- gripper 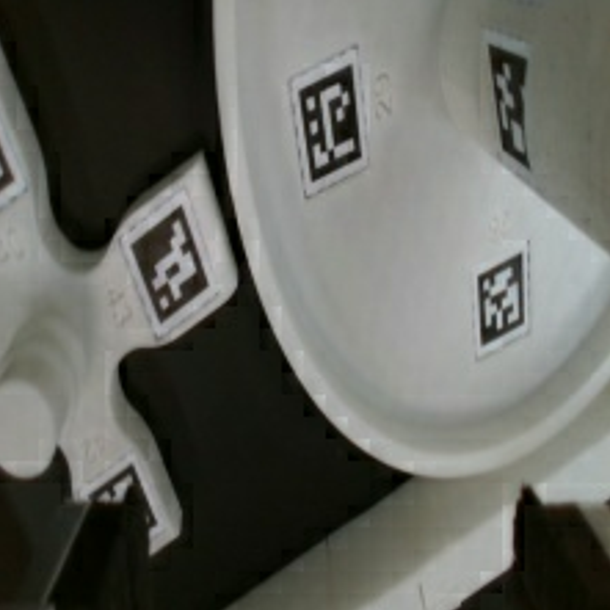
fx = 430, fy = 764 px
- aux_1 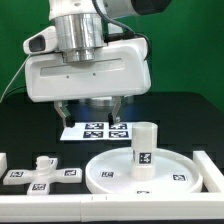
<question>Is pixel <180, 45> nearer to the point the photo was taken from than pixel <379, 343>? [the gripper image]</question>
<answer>yes</answer>
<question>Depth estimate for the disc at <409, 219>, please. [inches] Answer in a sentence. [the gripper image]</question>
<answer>The range from the camera to the disc at <409, 219> is 6.9 inches.</answer>
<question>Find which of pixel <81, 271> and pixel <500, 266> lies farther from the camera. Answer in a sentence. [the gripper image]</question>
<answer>Between pixel <81, 271> and pixel <500, 266>, the more distant from the lens is pixel <500, 266>.</answer>
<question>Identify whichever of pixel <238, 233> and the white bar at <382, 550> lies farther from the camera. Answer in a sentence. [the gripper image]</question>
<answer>Of pixel <238, 233> and the white bar at <382, 550>, the more distant from the viewpoint is the white bar at <382, 550>.</answer>
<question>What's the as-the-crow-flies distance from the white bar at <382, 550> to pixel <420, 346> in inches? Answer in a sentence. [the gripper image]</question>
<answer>The actual distance between the white bar at <382, 550> and pixel <420, 346> is close to 2.2 inches.</answer>
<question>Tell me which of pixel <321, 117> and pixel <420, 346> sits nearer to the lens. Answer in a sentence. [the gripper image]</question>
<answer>The nearer to the camera, of pixel <321, 117> and pixel <420, 346>, is pixel <321, 117>.</answer>
